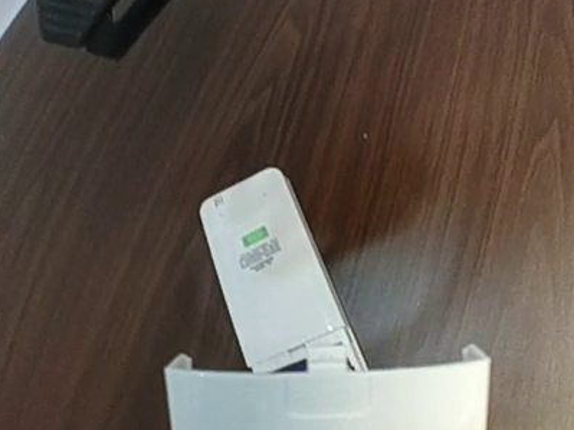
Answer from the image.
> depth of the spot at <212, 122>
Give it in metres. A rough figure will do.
0.33 m
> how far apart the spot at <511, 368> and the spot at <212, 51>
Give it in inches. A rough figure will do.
12 in
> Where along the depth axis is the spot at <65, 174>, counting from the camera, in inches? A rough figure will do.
14 in
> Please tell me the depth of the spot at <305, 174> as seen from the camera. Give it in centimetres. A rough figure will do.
29 cm
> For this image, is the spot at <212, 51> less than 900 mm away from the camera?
yep
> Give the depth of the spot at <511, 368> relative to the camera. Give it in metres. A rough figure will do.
0.21 m
